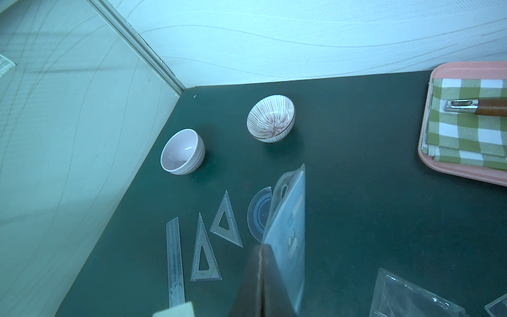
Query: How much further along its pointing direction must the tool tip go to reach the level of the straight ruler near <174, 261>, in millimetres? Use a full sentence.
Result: Along the tool axis, the straight ruler near <174, 261> sits beyond the tool tip by 183 mm.
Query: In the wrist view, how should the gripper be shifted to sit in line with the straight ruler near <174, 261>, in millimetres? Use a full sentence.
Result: To face the straight ruler near <174, 261> head-on, the hand should translate 186 mm to the left and 275 mm down.
